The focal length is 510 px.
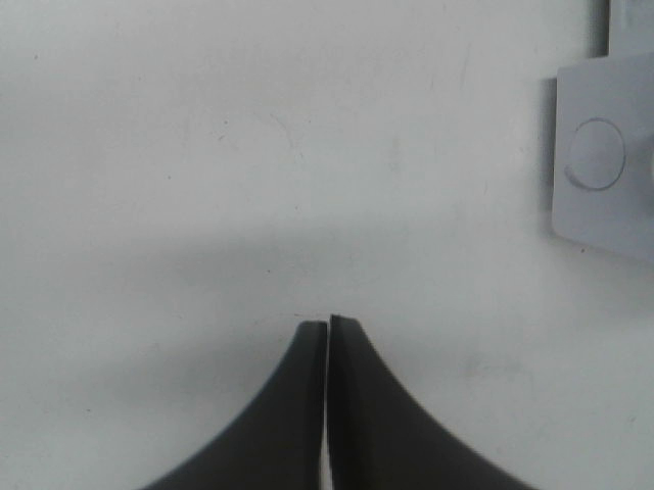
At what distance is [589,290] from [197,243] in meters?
0.251

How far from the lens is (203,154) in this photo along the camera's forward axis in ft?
0.814

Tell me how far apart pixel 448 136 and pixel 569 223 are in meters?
0.085

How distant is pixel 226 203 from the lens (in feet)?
0.836

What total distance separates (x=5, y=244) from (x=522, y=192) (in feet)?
0.895

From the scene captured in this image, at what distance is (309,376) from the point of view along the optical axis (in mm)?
89

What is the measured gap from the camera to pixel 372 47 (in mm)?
265

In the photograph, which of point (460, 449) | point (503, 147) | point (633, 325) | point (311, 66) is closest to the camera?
point (460, 449)

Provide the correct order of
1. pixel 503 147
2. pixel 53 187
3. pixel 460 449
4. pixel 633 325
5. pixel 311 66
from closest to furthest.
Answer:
pixel 460 449 → pixel 53 187 → pixel 311 66 → pixel 503 147 → pixel 633 325

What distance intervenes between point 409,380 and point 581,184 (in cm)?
14.7

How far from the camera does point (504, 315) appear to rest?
0.318m

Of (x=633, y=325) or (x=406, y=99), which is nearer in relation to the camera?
(x=406, y=99)

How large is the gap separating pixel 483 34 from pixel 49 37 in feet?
0.709

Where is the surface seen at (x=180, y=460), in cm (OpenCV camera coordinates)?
(-7.7, 12.4, 27.0)

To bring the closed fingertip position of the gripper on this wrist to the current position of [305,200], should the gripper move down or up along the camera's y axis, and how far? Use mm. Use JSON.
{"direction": "up", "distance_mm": 44}

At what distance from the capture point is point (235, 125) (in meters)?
0.250

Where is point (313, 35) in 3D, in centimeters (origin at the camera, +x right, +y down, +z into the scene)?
(-0.7, -9.5, 25.5)

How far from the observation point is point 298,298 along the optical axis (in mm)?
274

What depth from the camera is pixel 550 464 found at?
0.355 meters

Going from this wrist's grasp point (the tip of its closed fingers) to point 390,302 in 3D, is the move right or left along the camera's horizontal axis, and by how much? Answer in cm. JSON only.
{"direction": "right", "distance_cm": 3.6}

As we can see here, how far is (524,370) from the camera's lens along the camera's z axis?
1.087ft

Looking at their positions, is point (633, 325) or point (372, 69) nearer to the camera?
point (372, 69)

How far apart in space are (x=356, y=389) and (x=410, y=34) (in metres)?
0.228

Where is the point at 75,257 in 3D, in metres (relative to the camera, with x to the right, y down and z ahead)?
(-0.117, 0.015, 0.239)

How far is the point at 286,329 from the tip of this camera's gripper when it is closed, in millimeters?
158

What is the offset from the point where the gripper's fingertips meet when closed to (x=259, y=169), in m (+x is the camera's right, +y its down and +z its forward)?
(-0.034, -0.059, 0.137)

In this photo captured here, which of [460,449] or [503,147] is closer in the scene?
[460,449]
